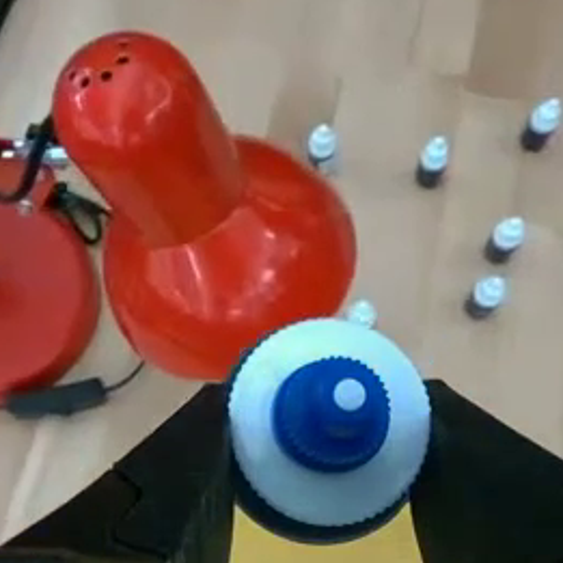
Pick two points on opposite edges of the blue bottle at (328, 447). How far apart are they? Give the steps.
Real size ≈ 3.0 cm
Opposite edges: (328, 320), (328, 542)
Size in pixels = 542 - 320 = 222 px
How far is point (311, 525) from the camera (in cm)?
9.1
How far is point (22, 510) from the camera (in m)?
0.439
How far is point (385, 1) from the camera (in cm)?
57.5
